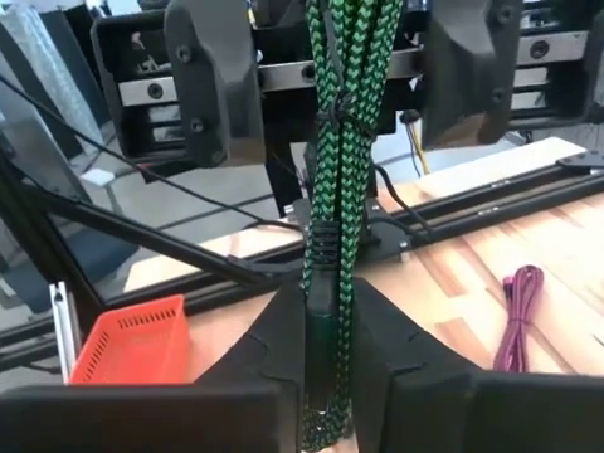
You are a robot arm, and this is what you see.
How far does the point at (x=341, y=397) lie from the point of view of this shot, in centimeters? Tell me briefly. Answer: The point at (x=341, y=397) appears at a camera distance of 9.3 centimeters.
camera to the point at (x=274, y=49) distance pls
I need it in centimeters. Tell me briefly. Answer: The point at (x=274, y=49) is at a depth of 15.6 centimeters.
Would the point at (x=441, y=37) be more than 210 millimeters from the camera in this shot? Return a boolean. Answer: False
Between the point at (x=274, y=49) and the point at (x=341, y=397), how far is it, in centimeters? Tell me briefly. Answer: The distance of the point at (x=341, y=397) from the point at (x=274, y=49) is about 12.5 centimeters.
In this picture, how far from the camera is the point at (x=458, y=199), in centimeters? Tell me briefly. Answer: In camera coordinates, the point at (x=458, y=199) has a depth of 59.4 centimeters.
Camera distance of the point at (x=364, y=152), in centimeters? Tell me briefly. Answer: Measured from the camera, the point at (x=364, y=152) is 9.1 centimeters away.
